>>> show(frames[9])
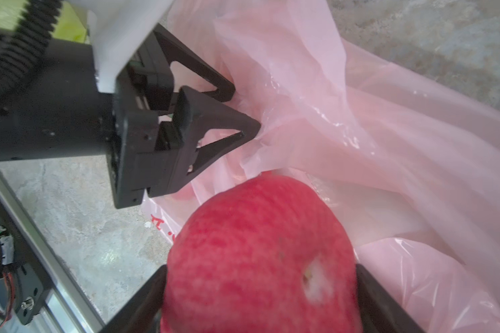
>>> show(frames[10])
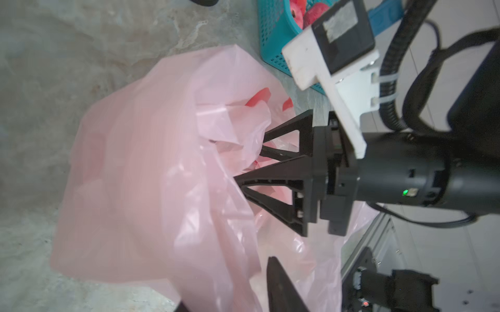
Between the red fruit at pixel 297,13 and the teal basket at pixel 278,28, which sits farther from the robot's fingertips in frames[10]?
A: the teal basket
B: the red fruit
B: the red fruit
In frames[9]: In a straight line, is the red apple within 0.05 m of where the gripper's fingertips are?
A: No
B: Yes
B: Yes
